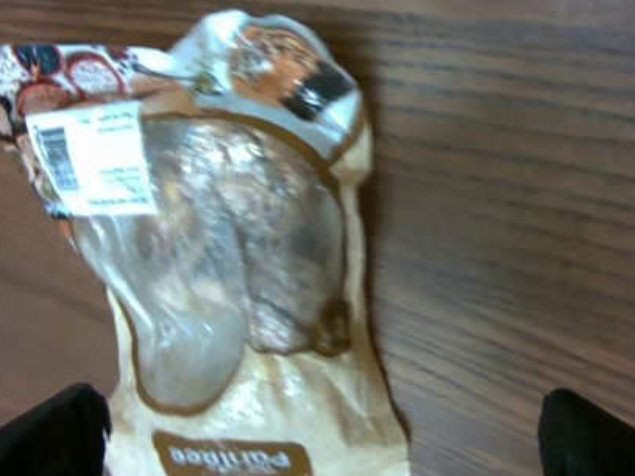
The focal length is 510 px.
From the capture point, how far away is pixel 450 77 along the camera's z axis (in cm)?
17.3

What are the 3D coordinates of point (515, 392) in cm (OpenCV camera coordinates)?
(8.2, 6.4, 20.7)

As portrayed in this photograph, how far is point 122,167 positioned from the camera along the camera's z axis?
181 mm

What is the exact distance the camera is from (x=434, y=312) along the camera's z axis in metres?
0.21

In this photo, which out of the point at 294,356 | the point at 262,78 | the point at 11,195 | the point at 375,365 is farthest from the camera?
the point at 11,195

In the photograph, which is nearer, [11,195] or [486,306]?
[486,306]

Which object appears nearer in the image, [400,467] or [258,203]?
[258,203]

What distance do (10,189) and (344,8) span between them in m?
0.19

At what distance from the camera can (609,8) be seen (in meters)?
0.15

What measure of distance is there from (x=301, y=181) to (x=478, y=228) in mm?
69

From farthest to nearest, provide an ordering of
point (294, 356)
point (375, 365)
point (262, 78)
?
point (375, 365) → point (294, 356) → point (262, 78)

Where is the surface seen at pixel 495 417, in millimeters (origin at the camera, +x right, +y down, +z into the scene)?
(76, 76, 214)

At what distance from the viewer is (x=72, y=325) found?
10.83 inches

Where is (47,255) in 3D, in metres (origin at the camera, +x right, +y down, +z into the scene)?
(-0.138, 0.009, 0.263)

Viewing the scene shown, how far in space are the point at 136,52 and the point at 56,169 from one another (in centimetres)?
5.3

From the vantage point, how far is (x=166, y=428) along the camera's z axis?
22.2cm

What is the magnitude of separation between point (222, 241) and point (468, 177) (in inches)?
3.62

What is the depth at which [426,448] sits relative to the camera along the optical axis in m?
0.23

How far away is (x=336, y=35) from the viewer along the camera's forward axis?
0.590 ft

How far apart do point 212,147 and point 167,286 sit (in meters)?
0.06

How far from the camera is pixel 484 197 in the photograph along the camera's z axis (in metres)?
0.18

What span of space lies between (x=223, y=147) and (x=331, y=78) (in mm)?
42

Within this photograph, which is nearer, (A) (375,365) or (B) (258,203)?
(B) (258,203)
